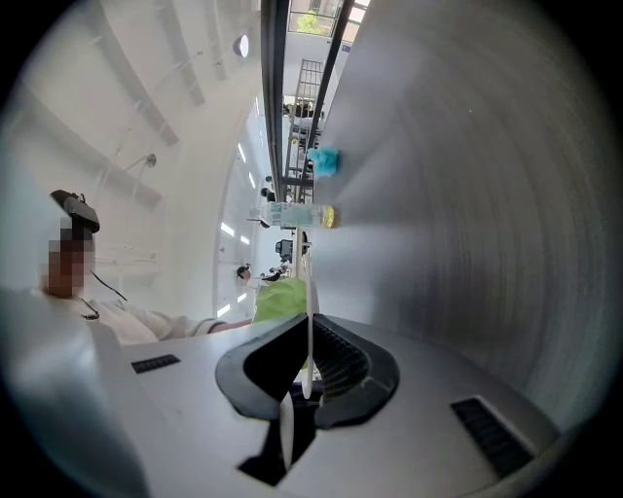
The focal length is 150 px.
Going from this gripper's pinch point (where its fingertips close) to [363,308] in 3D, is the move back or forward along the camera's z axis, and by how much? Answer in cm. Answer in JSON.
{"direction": "forward", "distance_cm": 9.6}

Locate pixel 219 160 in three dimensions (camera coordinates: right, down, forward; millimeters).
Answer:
(-1804, -1692, 2328)

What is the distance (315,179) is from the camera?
0.602m

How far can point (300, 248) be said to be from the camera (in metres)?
1.819

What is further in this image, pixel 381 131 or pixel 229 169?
pixel 229 169

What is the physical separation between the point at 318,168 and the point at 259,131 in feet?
17.026

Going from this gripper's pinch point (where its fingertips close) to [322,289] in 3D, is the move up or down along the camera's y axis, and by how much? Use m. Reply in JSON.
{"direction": "down", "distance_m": 0.072}

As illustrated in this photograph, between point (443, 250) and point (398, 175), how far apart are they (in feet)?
0.313

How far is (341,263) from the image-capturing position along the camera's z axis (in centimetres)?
29.9

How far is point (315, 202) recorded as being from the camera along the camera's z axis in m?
0.583

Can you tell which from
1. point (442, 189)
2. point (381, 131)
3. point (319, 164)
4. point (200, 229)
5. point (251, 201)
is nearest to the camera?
point (442, 189)

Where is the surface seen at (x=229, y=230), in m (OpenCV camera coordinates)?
(-2.350, -0.484, 3.811)

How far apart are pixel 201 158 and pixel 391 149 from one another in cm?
342.8

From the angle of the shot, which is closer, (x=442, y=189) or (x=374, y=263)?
(x=442, y=189)

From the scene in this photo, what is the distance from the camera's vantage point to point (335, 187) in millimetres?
348

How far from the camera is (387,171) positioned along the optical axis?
0.158 metres

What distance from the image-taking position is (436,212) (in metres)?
0.098

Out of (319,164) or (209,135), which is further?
(209,135)

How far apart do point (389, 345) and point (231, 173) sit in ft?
10.680

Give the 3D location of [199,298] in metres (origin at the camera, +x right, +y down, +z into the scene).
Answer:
(-1.932, 0.869, 2.069)

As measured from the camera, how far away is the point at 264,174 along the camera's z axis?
15.530ft

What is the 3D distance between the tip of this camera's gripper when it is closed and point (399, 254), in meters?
0.115

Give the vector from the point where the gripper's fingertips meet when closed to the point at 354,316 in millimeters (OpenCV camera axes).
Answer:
(77, 62, 118)

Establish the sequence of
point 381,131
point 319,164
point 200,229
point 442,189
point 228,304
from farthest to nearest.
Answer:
1. point 228,304
2. point 200,229
3. point 319,164
4. point 381,131
5. point 442,189

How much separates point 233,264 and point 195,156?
303.6cm

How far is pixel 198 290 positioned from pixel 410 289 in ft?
9.525

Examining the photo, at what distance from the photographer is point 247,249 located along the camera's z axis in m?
4.380
